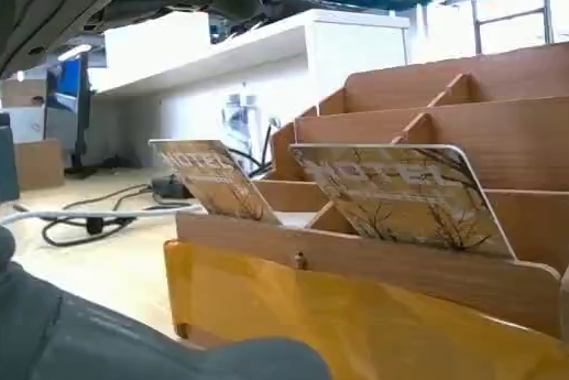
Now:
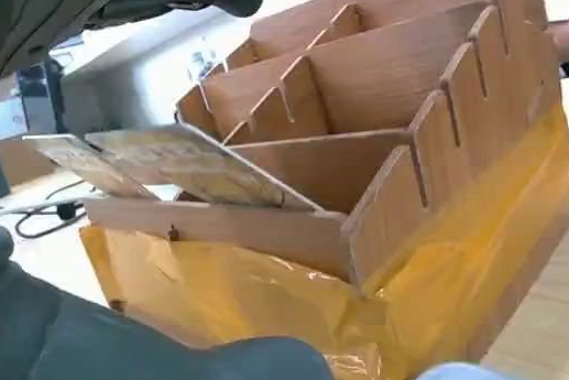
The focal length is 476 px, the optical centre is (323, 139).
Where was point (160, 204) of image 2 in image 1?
[287, 229]
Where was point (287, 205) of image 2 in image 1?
[477, 249]
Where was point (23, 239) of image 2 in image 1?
[48, 245]
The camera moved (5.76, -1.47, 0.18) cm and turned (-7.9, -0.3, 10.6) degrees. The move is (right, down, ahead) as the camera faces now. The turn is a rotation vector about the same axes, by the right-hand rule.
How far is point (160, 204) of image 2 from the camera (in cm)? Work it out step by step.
Match in image 1: (287, 229)
Lens distortion: small
Without the rotation = (287, 229) rotated by (7.9, 0.3, -10.6) degrees = (301, 167)
Parallax in x = 301 - 160 = 141 px
Pixels from centre = 301 - 323 = -22 px
Depth = (focal length × move right - pixels from centre × move ahead) / parallax = (476 × 5.76 - (-22) × 0.18) / 141 = (2741.76 - (-3.96)) / 141 = 2745.72 / 141 = 19.5 cm
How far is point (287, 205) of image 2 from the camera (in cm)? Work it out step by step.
Match in image 1: (477, 249)
Lens distortion: small
Without the rotation = (477, 249) rotated by (7.9, 0.3, -10.6) degrees = (488, 152)
Parallax in x = 488 - 287 = 201 px
Pixels from centre = 488 - 323 = 165 px
Depth = (focal length × move right - pixels from centre × move ahead) / parallax = (476 × 5.76 - 165 × 0.18) / 201 = (2741.76 - 29.7) / 201 = 2712.06 / 201 = 13.5 cm
